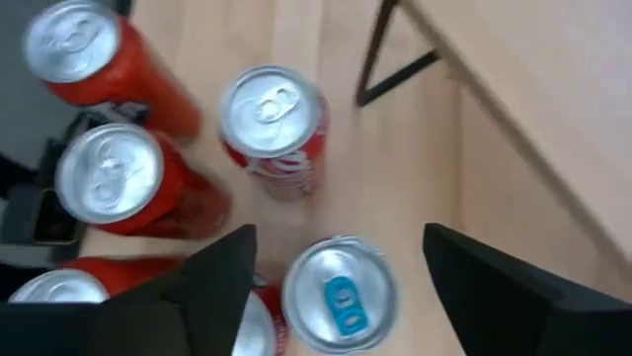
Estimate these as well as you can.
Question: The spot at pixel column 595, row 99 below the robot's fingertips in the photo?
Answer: no

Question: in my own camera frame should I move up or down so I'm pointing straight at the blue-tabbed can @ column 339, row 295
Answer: down

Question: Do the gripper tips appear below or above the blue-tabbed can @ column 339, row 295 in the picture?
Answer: above

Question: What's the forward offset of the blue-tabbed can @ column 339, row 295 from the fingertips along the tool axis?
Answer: 0.021 meters

